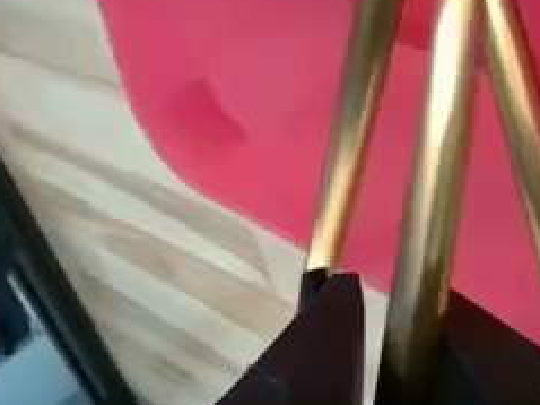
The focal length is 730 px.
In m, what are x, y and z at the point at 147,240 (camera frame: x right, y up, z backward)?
(-0.068, -0.022, -0.425)

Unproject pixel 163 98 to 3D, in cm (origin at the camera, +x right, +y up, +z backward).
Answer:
(-2.5, 2.4, -17.4)

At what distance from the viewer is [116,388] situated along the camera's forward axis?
676 mm

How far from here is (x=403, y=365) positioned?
86mm

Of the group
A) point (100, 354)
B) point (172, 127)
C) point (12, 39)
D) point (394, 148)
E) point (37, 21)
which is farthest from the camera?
point (100, 354)

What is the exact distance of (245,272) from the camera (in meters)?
0.356

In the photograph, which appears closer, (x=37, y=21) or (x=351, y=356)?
(x=351, y=356)

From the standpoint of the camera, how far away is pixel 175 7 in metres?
0.169

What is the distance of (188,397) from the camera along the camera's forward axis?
0.565 metres

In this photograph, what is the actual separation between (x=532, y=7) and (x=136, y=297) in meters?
0.397

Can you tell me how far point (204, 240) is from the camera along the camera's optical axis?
370 millimetres

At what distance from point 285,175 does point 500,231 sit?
0.183 feet

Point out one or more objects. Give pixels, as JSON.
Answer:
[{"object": "gold fork", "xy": [448, 55]}]

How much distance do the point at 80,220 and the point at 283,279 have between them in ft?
0.694

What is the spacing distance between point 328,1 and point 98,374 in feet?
1.747

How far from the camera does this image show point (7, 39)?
0.398 m

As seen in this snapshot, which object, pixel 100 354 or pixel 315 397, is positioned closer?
pixel 315 397

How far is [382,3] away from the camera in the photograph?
12.1 centimetres
